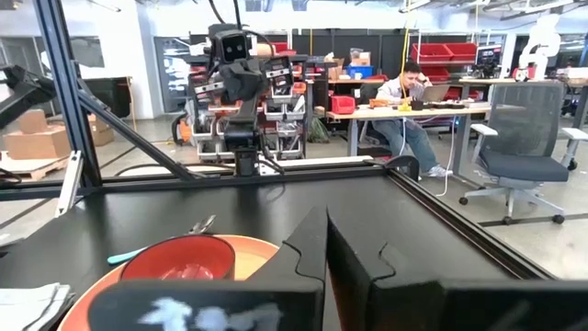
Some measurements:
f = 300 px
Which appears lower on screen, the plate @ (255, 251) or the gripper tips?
The plate @ (255, 251)
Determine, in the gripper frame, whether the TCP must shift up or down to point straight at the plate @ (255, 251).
Down
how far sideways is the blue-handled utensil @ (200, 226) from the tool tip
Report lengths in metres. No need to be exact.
Left 0.18 metres
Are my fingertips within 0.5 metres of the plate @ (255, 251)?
Yep
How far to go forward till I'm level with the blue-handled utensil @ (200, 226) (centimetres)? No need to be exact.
Around 35 centimetres
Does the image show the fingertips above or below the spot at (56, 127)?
Below
